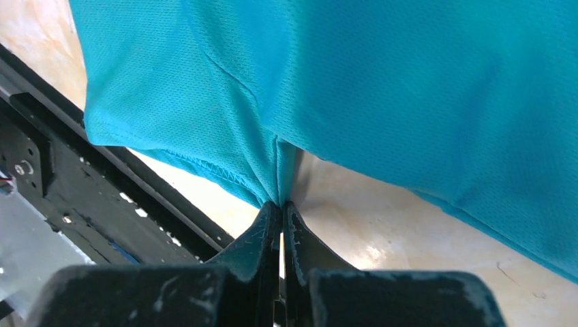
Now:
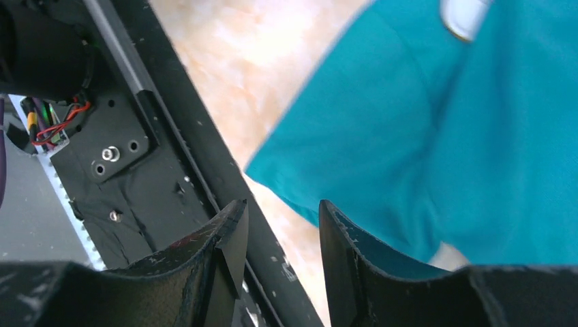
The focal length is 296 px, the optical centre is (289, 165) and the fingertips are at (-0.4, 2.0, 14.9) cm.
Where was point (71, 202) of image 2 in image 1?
[46, 220]
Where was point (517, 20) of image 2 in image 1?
out of view
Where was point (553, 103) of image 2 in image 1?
out of view
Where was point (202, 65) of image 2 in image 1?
[15, 38]
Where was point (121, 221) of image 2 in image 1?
[74, 221]
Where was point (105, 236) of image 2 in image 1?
[77, 238]
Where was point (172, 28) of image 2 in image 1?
out of view
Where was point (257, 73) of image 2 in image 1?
[41, 9]
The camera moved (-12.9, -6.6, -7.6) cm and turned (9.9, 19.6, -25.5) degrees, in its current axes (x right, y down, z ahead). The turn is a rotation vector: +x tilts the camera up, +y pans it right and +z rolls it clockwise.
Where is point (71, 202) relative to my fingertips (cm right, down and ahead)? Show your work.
Match in image 1: (46, 220)
Lens distortion: small
Without the rotation = (46, 220) rotated by (-9.9, -19.6, 25.5) degrees = (-224, 113)
Parallax in x = -224 - 71 = -295 px
Pixels from centre = -224 - 289 = -513 px
Depth = (focal length * move right - pixels from centre * move ahead) / parallax = (296 * (-12.9) - (-513) * (-7.6)) / (-295) = (-3818.4 - 3898.8) / (-295) = -7717.2 / (-295) = 26.2 cm
Right of the camera: about -19.5 cm
Down from the camera: about 3.3 cm
From the fingertips = (right, down, depth) - fingertips = (-19.5, 3.3, 26.2) - (-0.4, 2.0, 14.9) = (-19.1, 1.3, 11.3) cm
Is that point where the fingertips would close? no
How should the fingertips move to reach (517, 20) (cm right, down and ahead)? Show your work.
Match in image 1: out of view, so can't triangulate
Depth: about 16.9 cm
Right of the camera: about 13.3 cm
Down from the camera: about -8.4 cm
From the fingertips = (right, down, depth) - fingertips = (13.3, -8.4, 16.9) - (-0.4, 2.0, 14.9) = (13.7, -10.4, 2.0) cm
Is that point where the fingertips would close? no
